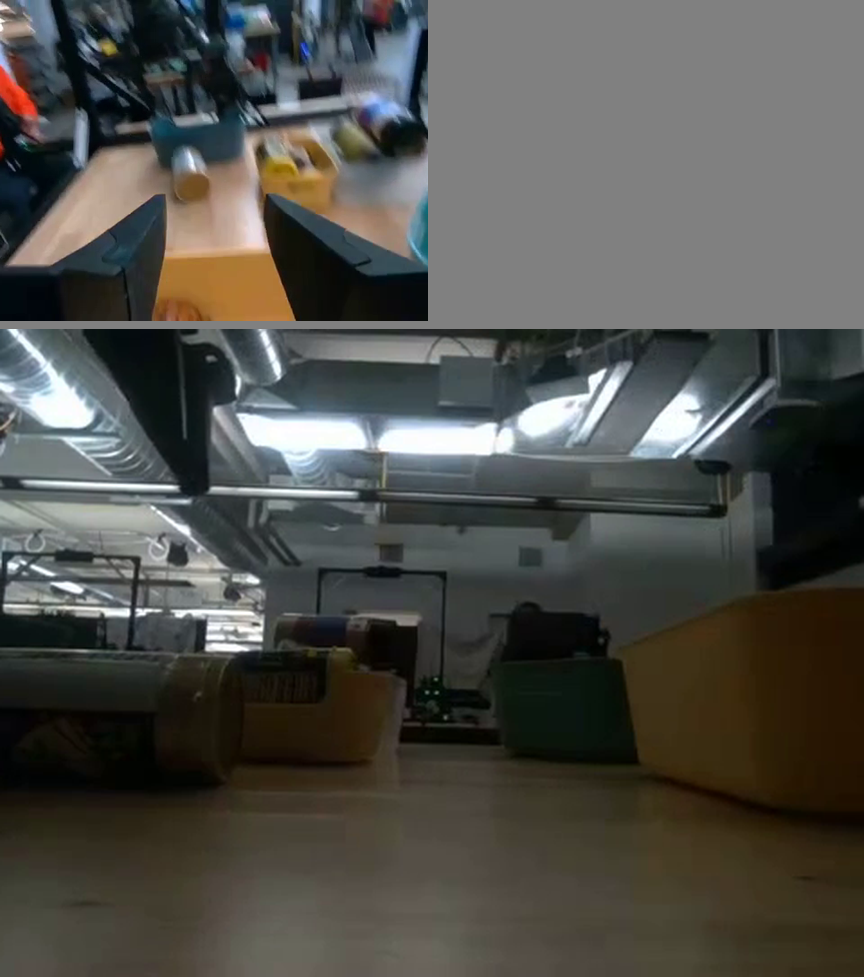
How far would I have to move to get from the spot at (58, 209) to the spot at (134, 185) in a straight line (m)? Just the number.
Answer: 0.141
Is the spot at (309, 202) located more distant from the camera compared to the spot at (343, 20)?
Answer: Nope.
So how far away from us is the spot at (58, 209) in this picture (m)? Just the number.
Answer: 0.493
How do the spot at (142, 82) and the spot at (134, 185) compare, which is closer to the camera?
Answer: spot at (142, 82)
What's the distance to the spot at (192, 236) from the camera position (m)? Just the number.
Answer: 0.397
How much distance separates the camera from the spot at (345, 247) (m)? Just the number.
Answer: 0.068
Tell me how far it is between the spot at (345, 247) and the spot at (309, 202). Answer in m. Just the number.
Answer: 0.370
